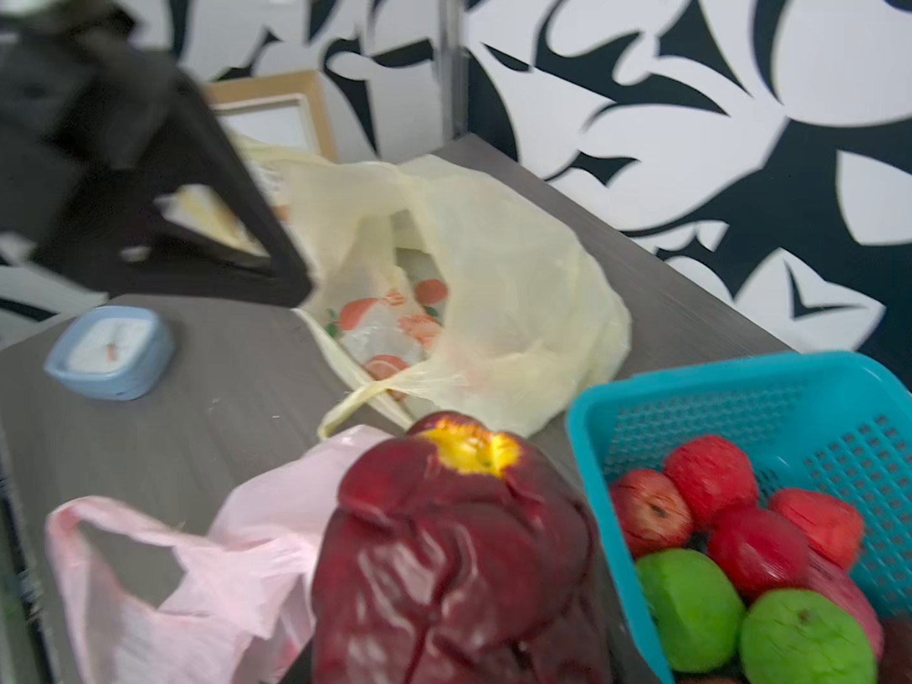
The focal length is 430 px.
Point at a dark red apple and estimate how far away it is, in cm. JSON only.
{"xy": [452, 567], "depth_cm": 6.3}
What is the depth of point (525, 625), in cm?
6.2
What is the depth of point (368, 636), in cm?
6.1
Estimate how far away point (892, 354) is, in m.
0.44
